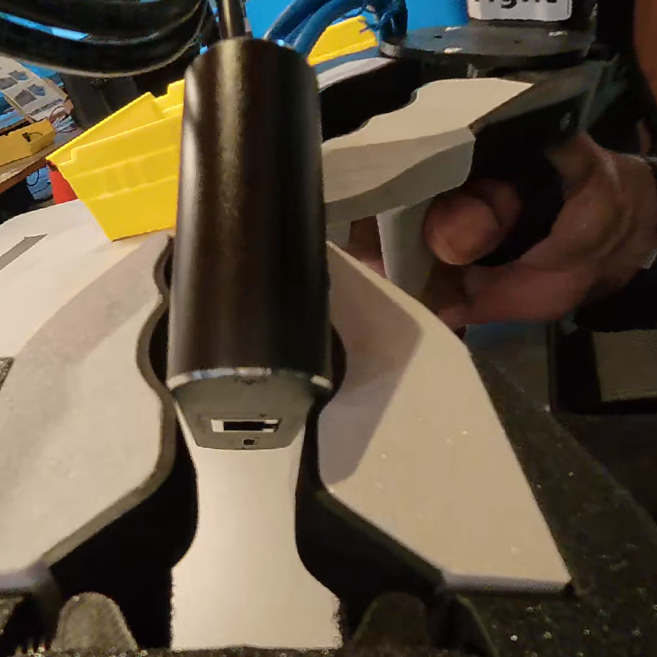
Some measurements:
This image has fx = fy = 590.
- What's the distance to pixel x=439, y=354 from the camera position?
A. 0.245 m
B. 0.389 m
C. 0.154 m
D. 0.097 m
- D
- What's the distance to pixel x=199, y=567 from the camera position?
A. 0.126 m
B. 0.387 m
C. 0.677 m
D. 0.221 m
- D
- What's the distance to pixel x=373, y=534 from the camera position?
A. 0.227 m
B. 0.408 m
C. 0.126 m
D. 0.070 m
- D
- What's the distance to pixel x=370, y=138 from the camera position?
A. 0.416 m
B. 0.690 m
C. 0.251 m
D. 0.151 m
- D
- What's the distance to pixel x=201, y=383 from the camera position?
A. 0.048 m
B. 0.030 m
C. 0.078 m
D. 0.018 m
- C
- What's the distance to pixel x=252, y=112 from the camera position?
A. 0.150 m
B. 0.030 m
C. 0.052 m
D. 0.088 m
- D
